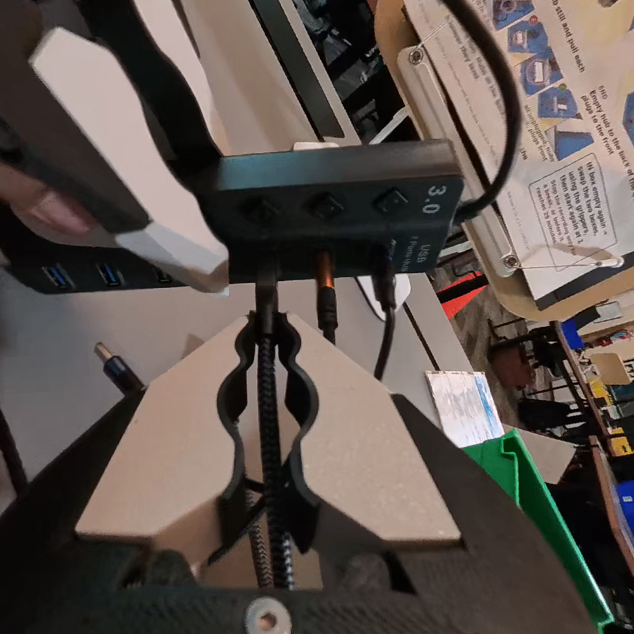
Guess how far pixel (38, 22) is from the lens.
The camera sees pixel (38, 22) at a depth of 7.5 centimetres.
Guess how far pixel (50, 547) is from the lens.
The camera sees pixel (50, 547) at a depth of 5.4 centimetres.
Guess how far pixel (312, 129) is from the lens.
The camera sees pixel (312, 129) at a depth of 51.9 centimetres.
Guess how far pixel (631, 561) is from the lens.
The camera sees pixel (631, 561) at a depth of 180.4 centimetres.
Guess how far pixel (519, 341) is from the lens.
The camera sees pixel (519, 341) at a depth of 442.7 centimetres.
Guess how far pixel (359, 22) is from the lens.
The camera sees pixel (359, 22) at a depth of 185.0 centimetres.
